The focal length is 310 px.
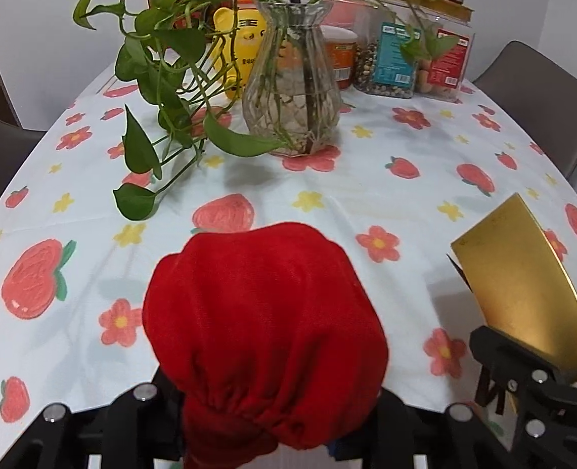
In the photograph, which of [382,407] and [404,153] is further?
[404,153]

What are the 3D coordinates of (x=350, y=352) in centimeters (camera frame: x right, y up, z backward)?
(1.4, -2.6, -6.4)

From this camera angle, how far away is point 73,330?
0.542 ft

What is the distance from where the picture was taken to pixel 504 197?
28.0cm

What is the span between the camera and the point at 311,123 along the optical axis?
0.270 m

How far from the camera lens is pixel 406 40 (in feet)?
1.124

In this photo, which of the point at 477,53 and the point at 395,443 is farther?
the point at 477,53

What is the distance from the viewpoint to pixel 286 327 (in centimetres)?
6.6

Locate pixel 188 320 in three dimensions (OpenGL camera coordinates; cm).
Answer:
(-2.3, -2.0, -6.7)

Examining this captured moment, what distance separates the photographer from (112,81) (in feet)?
1.504

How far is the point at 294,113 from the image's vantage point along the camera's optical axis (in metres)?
0.262

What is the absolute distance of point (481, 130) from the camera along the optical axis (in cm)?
38.0

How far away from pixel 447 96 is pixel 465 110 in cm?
3.7

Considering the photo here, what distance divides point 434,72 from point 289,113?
0.300 metres

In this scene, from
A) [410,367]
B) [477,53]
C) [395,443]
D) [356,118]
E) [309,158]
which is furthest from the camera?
[477,53]

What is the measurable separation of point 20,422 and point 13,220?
0.213m

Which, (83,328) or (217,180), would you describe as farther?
(217,180)

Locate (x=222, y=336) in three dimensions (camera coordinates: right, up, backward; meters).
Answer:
(-0.014, -0.022, -0.064)

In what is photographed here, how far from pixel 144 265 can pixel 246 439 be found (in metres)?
0.170

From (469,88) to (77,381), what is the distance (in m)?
0.742

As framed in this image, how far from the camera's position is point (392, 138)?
0.328 meters

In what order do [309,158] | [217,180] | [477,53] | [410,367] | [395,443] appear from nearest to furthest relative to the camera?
[395,443]
[410,367]
[217,180]
[309,158]
[477,53]

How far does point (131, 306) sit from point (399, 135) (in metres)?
0.324
